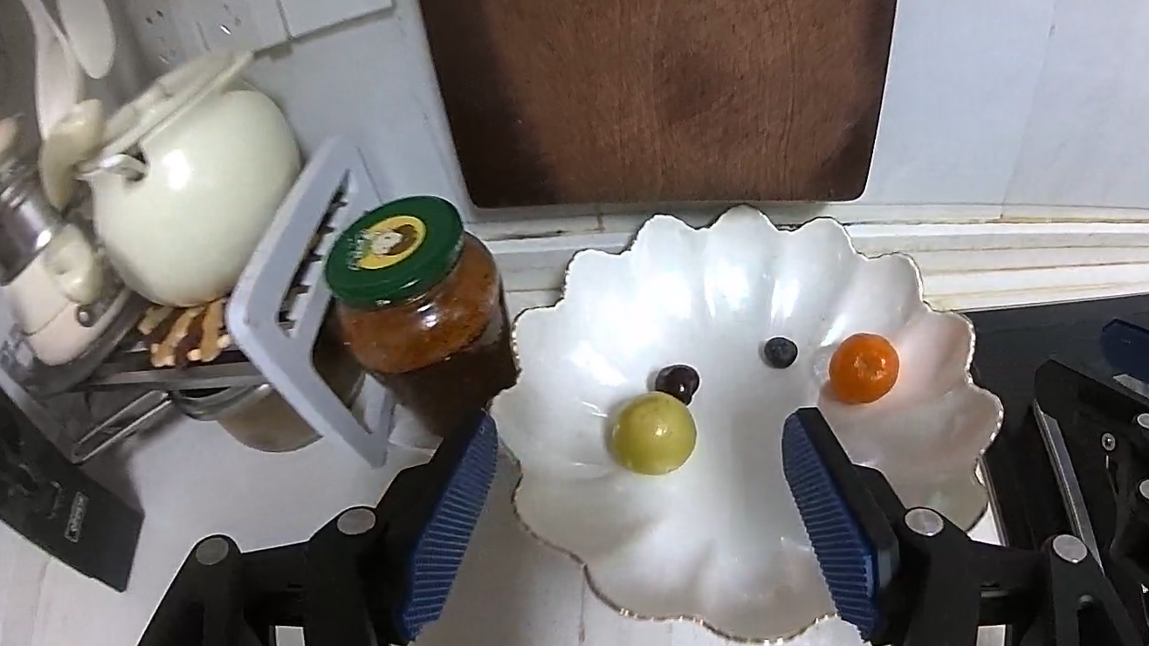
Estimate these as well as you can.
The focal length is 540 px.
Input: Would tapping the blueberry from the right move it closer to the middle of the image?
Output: Yes.
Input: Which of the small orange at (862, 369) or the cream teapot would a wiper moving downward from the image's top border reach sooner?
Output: The cream teapot.
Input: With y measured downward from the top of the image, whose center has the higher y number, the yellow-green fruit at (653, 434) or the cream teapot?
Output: The yellow-green fruit.
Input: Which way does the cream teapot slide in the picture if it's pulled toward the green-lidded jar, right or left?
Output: Right.
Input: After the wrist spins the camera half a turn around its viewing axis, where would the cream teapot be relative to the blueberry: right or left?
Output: Right.
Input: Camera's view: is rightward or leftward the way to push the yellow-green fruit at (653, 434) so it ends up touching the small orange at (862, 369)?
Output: Rightward.
